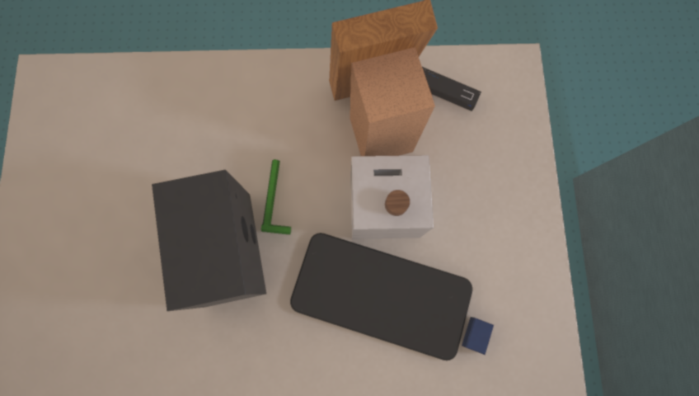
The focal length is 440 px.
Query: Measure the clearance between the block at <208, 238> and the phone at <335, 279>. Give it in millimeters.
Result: 22 millimetres
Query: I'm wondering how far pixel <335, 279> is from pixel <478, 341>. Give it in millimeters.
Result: 129 millimetres
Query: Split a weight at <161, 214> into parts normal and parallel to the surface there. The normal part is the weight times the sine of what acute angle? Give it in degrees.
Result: 90 degrees
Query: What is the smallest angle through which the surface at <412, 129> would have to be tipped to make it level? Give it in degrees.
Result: 90 degrees
